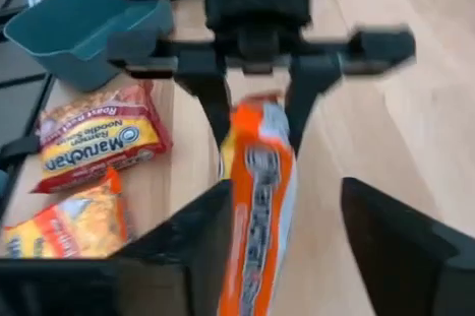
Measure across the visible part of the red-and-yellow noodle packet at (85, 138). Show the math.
Physical size ≈ 12.5 cm
Edge pixels: (39, 154), (157, 114)
Size in pixels = √((157 − 39)² + (154 − 114)²) = 125 px
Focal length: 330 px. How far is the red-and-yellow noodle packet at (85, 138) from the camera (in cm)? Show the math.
Distance from the camera = focal length × physical size / size in pixels = 330 × 12.5 / 125 = 33.0 cm
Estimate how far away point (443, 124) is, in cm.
31.7
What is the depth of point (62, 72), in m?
0.41
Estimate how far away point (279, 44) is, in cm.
19.0
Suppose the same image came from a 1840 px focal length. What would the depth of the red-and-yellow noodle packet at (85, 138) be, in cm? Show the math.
Distance from the camera = focal length × physical size / size in pixels = 1840 × 12.5 / 125 = 184.0 cm
